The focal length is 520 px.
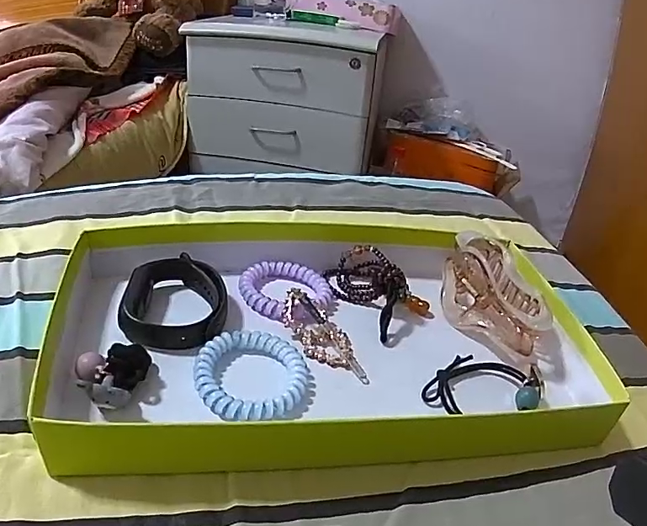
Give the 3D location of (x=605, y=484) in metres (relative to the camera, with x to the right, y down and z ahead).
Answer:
(0.148, 0.096, 0.217)

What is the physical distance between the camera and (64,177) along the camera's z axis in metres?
0.776

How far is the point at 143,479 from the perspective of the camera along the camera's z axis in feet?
0.585

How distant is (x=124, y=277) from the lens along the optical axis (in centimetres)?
29.0

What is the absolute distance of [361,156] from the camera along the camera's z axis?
1.083m

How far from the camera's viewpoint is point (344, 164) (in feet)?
3.579

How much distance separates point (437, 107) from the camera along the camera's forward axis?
1.361 meters

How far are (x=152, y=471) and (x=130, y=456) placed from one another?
0.044 ft

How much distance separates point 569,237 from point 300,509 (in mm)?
1460

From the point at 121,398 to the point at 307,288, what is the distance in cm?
13.5

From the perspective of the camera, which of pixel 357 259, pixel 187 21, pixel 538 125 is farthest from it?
pixel 538 125

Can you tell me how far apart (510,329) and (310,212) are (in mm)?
187

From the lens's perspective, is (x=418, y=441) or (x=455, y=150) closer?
(x=418, y=441)

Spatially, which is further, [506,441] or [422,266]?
[422,266]

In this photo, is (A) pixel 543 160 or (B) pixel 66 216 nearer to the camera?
(B) pixel 66 216

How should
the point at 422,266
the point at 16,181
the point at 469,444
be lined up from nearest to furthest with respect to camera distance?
the point at 469,444, the point at 422,266, the point at 16,181

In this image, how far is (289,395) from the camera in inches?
8.64

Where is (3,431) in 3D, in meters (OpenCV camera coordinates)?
(-0.137, 0.067, 0.183)

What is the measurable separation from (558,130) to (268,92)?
33.55 inches

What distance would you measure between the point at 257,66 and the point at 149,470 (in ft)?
3.187

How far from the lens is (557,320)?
0.290m

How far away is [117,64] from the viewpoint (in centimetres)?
103.3

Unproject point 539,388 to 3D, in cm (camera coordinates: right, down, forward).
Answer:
(11.3, 5.6, 24.5)
